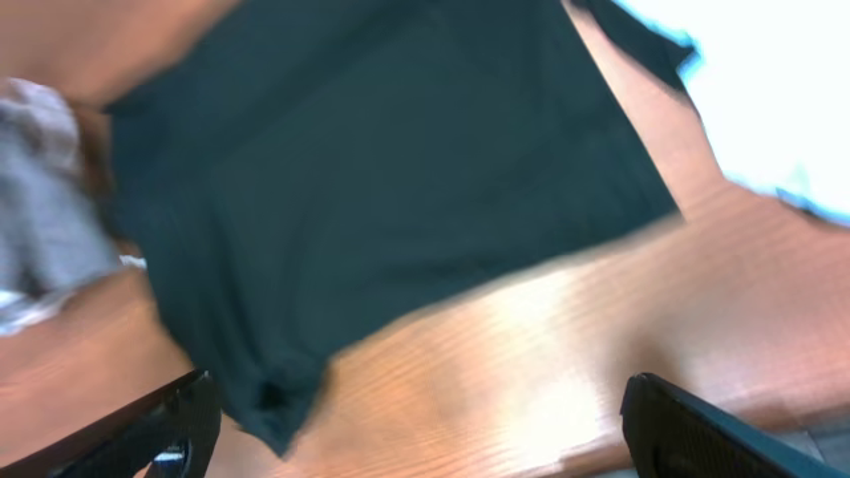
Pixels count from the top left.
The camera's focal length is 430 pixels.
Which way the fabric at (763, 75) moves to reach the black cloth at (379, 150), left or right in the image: left.
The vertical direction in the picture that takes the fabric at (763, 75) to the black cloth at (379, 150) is down.
